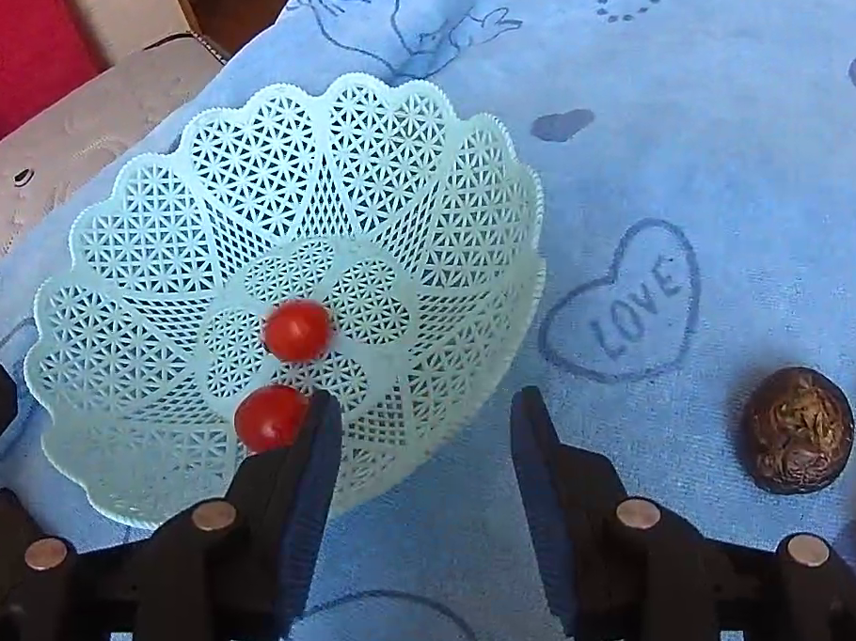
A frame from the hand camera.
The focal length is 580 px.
- Turning the camera which way, left or right, would fail to move the dark brown round fruit at (x=799, y=419) toward the centre of the frame?
= left
- Would it be a mistake to describe the red tomato at (x=297, y=331) as being to the right of the dark brown round fruit at (x=799, y=419) in this photo?
= yes
